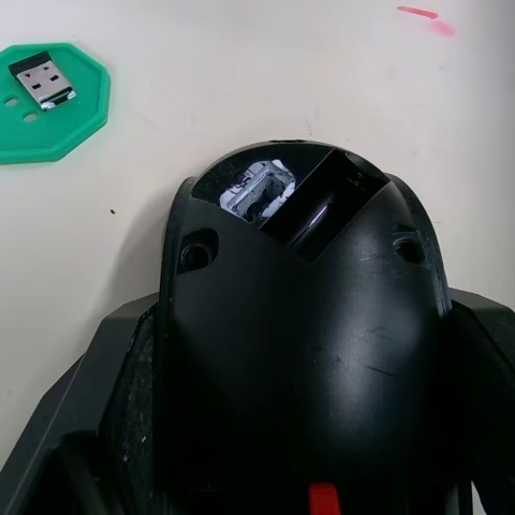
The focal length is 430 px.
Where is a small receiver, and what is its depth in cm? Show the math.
Position in the image: (42, 79)
Opposite edges: (26, 91), (58, 69)
Size in pixels = sqrt((58 - 26)^2 + (91 - 69)^2) = 39 px
Actual size ≈ 1.3 cm
Distance from the camera = focal length * actual size / size in pixels = 430 * 1.3 / 39 = 14.3 cm
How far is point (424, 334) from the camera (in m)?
0.080
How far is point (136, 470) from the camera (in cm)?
6.6
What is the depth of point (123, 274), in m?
0.115
